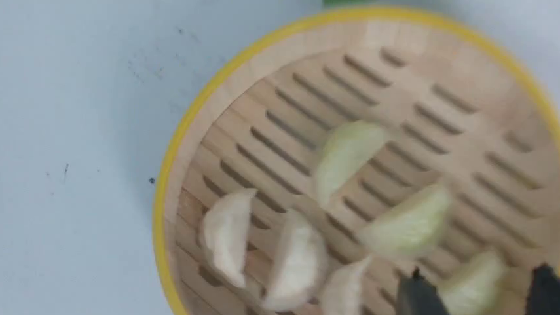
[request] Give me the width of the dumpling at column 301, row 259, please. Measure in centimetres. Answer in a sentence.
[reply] It's about 2.9 centimetres across.
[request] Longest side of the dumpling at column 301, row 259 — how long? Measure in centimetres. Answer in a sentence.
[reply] That's around 4.8 centimetres.
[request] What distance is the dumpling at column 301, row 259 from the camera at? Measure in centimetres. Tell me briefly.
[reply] 32.0 centimetres.
